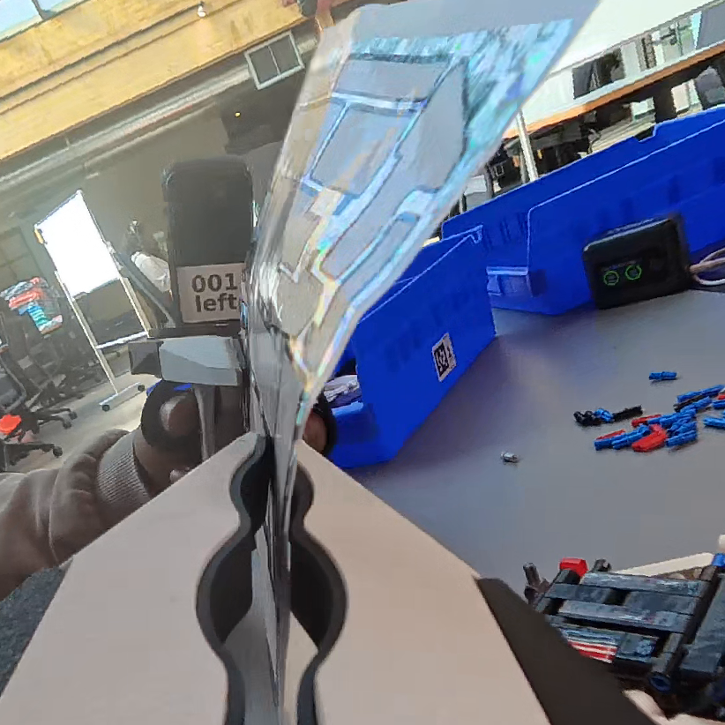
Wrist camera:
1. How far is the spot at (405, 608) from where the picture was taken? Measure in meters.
0.086 m.
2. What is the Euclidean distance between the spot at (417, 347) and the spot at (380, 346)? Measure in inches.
2.4 in.
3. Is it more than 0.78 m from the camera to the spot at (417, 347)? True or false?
False.
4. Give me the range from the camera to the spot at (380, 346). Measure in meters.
0.520 m.
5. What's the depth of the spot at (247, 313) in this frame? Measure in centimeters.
15.2 cm.
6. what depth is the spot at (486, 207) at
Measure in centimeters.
89.2 cm.
